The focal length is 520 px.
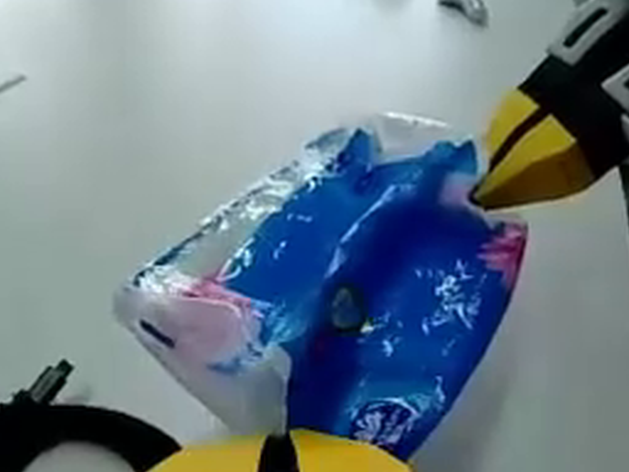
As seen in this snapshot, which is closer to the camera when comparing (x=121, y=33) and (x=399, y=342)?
(x=399, y=342)

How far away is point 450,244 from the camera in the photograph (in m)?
0.18

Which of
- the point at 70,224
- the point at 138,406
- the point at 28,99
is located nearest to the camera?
the point at 138,406

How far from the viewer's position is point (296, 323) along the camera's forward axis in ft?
0.47

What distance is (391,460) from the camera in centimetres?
9.6

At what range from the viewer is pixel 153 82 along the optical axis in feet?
1.48

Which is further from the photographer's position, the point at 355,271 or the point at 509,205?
the point at 509,205

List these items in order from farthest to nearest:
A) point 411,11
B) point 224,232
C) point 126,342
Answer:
point 411,11 → point 126,342 → point 224,232

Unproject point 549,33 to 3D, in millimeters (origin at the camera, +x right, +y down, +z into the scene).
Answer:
(395, -325, 751)

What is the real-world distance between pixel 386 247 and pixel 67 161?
0.894 feet

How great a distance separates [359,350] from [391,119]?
0.337ft

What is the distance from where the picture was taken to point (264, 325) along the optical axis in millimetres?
143

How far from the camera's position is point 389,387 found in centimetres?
14.7

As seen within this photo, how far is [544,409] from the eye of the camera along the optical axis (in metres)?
0.23

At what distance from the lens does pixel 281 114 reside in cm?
42.6

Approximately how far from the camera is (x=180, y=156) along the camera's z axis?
1.197 ft

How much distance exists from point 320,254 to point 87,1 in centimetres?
66.9

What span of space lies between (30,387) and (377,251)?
0.15 meters

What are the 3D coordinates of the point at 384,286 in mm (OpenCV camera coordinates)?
(23, 16, 169)

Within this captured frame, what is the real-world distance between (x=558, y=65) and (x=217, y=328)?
16.7 centimetres

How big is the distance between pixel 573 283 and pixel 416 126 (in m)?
0.18

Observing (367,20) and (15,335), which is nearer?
(15,335)

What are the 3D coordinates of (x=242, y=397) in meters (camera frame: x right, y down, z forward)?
(-0.019, 0.044, 0.137)
